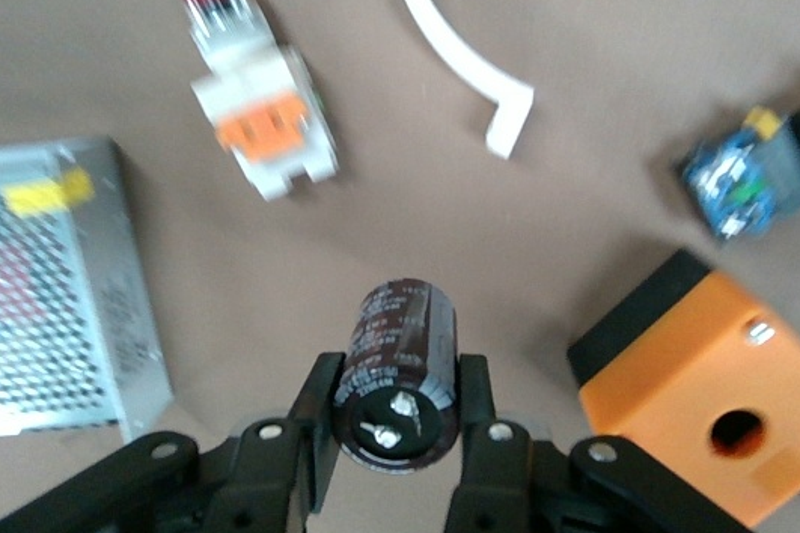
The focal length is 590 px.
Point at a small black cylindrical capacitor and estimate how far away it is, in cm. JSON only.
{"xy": [396, 419], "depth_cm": 13.7}
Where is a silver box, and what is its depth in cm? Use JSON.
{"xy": [56, 348], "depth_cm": 23.5}
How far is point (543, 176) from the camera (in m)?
0.252
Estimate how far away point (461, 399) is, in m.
0.136
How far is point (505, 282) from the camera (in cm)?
26.5
